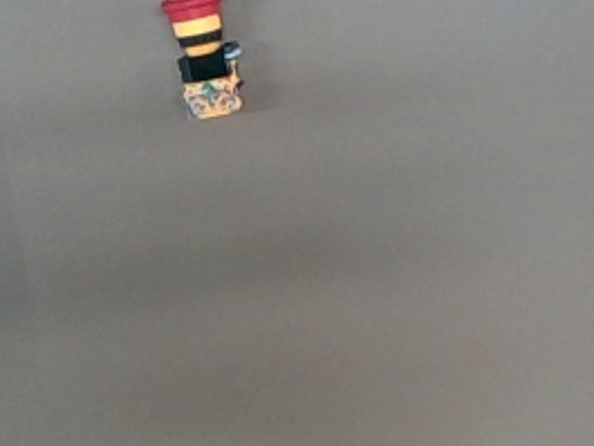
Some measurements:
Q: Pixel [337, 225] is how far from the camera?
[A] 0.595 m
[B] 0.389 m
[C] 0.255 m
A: A
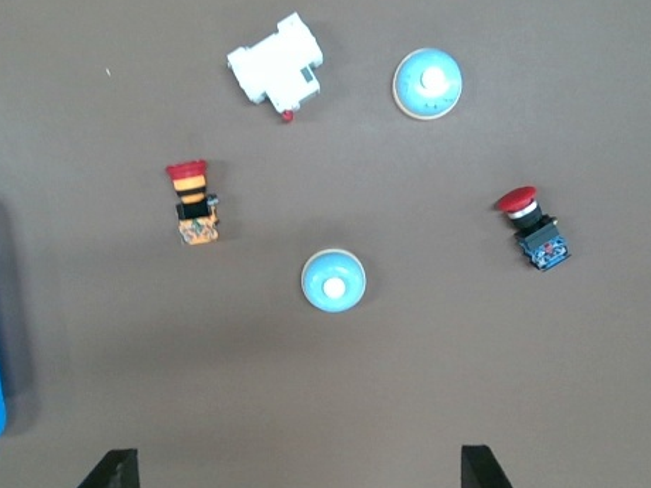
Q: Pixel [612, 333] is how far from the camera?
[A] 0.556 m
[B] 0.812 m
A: A
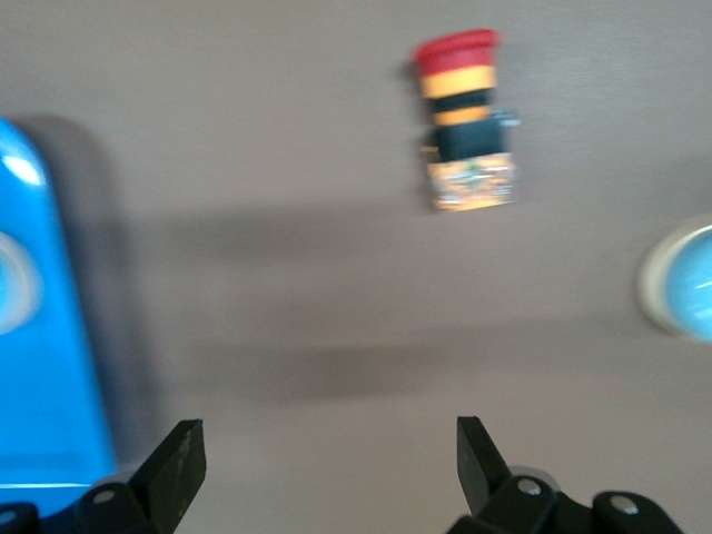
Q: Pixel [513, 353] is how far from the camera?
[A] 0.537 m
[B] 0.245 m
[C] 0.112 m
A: B
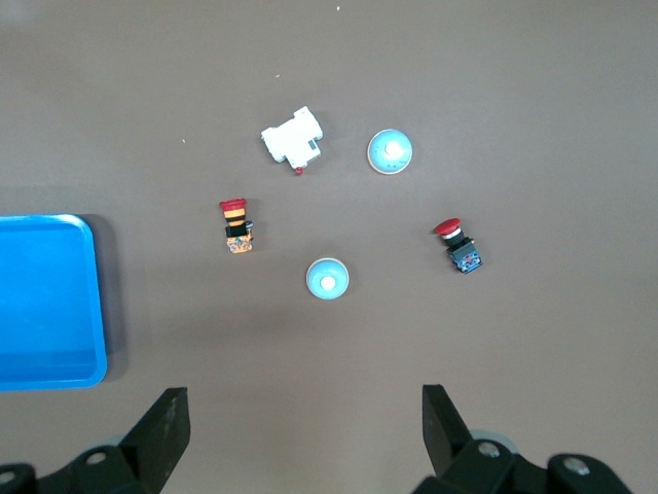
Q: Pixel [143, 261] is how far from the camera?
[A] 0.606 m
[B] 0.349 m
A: A
